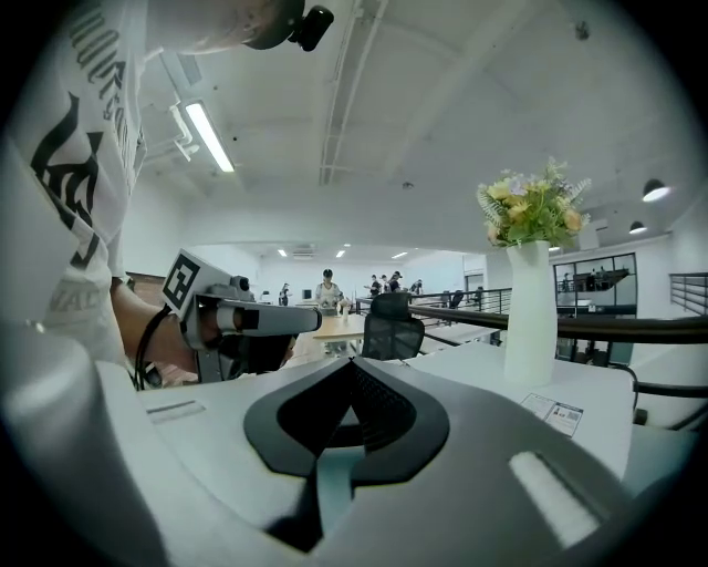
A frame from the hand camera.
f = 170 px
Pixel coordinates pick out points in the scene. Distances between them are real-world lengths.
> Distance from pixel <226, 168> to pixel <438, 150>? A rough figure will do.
~11 feet
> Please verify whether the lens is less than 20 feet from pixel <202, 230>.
yes
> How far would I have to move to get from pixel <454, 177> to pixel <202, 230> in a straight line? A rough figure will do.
~17 feet
